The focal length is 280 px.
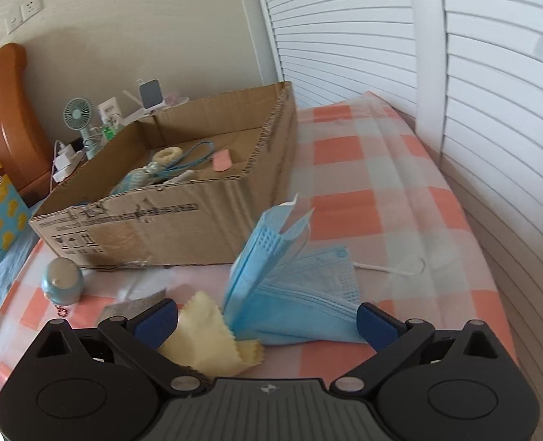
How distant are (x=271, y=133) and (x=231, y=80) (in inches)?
33.76

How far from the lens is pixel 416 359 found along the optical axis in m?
0.068

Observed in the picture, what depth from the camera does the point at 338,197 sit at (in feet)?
0.789

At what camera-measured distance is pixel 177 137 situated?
0.406 m

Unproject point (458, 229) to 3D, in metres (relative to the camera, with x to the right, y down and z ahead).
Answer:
(0.144, 0.005, 0.180)

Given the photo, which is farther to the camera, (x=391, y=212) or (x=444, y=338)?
(x=391, y=212)

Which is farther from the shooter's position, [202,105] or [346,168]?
[202,105]

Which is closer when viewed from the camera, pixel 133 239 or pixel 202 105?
pixel 133 239

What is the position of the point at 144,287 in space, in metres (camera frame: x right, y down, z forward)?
(-0.109, 0.056, 0.216)

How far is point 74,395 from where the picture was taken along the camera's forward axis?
4.0cm

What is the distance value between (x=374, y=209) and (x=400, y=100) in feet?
0.898

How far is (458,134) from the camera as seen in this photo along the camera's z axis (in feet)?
0.826

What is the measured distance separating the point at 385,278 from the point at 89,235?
0.239 m

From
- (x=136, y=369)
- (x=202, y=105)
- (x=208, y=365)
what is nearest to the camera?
(x=136, y=369)

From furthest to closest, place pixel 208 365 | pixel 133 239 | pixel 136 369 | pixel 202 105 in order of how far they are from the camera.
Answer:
pixel 202 105 → pixel 133 239 → pixel 208 365 → pixel 136 369

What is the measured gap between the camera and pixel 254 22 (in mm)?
797

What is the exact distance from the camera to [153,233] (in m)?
0.194

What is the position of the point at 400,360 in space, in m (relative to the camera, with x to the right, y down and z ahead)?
(0.035, 0.037, 0.063)

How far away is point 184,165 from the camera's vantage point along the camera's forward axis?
1.047 feet

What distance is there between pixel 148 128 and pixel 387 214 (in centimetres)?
37.3

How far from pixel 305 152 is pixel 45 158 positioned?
861mm

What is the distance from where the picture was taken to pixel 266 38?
0.840 m

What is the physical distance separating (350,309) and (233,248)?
0.090 meters
